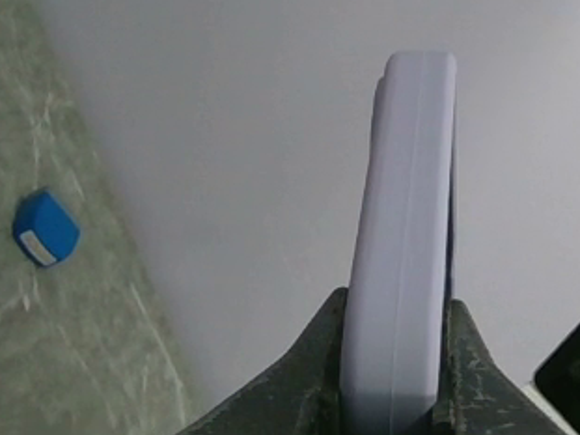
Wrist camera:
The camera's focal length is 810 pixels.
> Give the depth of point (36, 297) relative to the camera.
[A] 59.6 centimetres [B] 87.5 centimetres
A
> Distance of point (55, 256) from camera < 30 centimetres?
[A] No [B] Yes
A
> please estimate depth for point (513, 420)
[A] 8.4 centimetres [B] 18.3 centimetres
A
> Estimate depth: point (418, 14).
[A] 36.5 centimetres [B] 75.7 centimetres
B
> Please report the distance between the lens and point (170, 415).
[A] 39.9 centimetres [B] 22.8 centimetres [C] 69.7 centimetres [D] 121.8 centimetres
C
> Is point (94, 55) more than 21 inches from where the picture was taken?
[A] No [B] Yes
B
